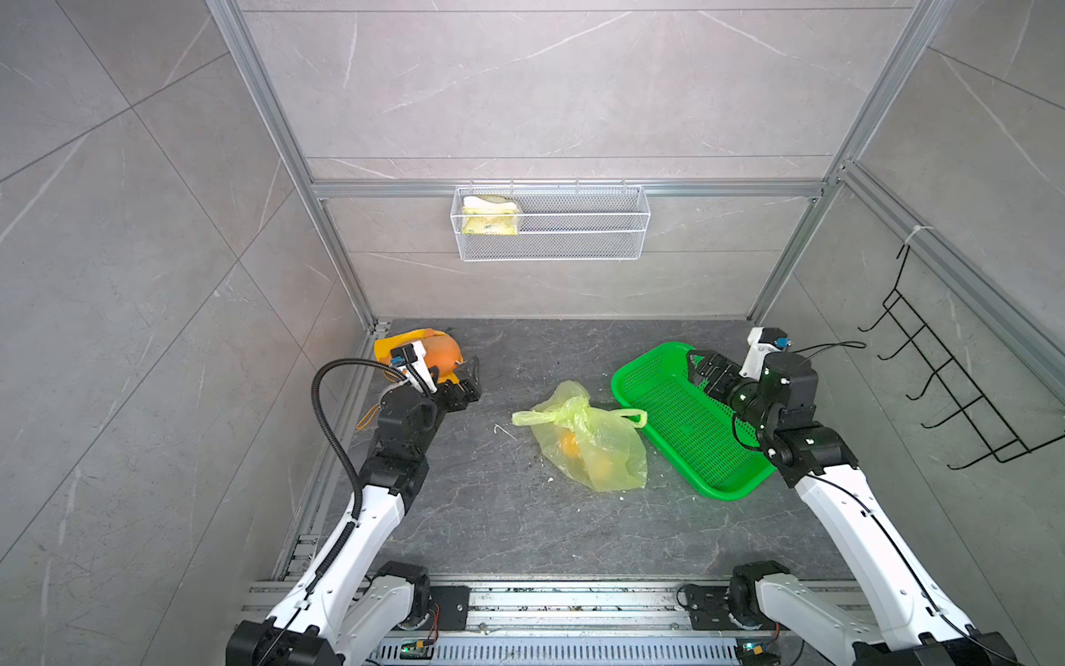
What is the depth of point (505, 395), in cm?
106.0
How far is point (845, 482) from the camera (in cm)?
48.3
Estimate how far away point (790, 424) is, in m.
0.556
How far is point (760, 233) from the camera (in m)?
1.057
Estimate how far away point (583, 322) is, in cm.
122.9
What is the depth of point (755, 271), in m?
1.143
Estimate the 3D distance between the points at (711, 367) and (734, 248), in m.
0.565
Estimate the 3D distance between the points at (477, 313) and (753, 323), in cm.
86.2
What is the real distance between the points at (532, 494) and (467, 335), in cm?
51.6
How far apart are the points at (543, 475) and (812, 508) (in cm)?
53.9
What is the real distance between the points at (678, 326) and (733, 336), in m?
0.158
